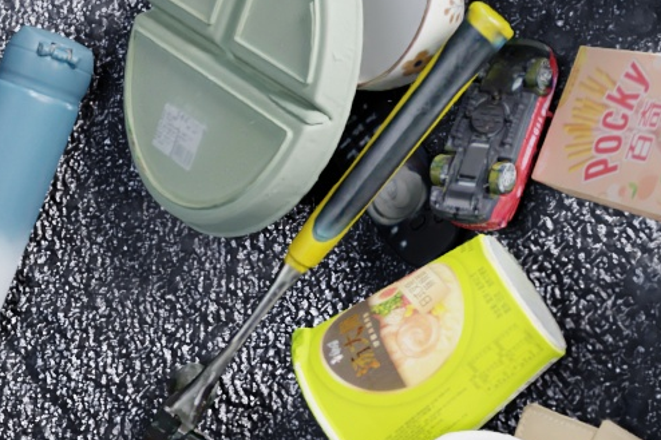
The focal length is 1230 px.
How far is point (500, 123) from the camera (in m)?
0.697
